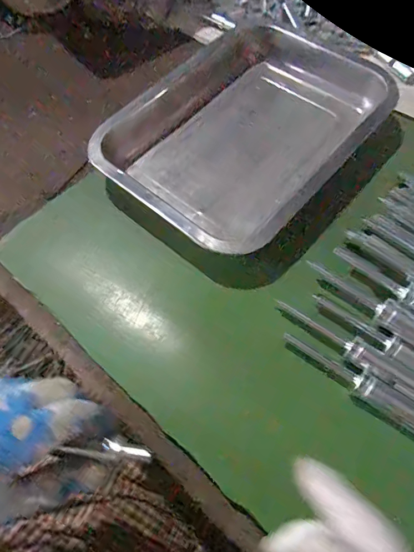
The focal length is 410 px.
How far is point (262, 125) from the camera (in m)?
0.363
